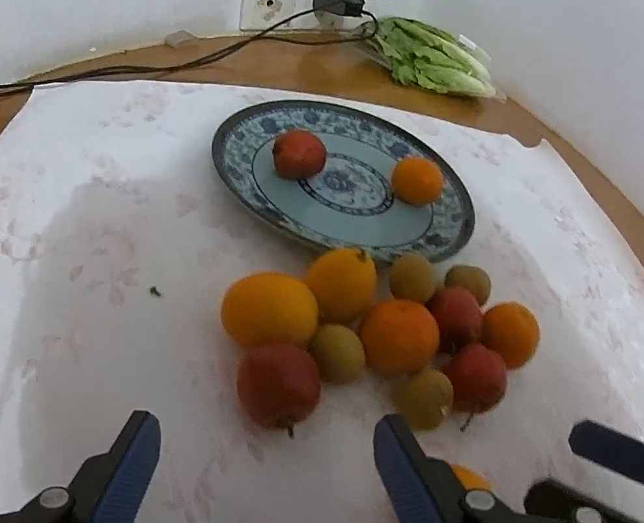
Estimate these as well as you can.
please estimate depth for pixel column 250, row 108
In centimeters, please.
27.2 cm
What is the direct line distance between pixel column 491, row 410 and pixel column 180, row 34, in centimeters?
50.2 cm
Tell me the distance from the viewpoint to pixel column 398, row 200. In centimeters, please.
26.3 cm
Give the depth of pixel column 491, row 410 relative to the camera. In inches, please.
7.0 in
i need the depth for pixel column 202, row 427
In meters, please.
0.135 m
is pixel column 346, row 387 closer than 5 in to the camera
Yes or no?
no
